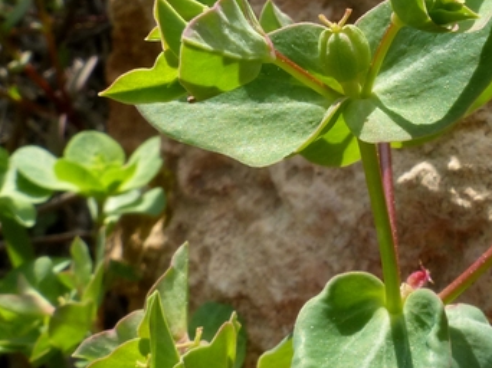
- In the actual world, the seed capsule @ x=344, y=52 is how far from the green stem @ x=381, y=226? Reply in plain English.
- From the seed capsule @ x=344, y=52 to the green stem @ x=381, y=226 it is 1.6 cm.
- Distance of the green stem @ x=381, y=226 from the lens? Reply in plain English.
- The distance from the camera to the green stem @ x=381, y=226 is 11.4 cm.
- I want to know how far the seed capsule @ x=344, y=52 is from the camera. Reply in plain English.
- The depth of the seed capsule @ x=344, y=52 is 10.7 cm.
- Distance of the point at x=298, y=273 from the lens? Reply in plain English.
- The point at x=298, y=273 sits 14.8 cm from the camera.
- Please report the distance between the lens and the point at x=229, y=19. Reply in plain English.
- The camera sees the point at x=229, y=19 at a depth of 10.3 cm.
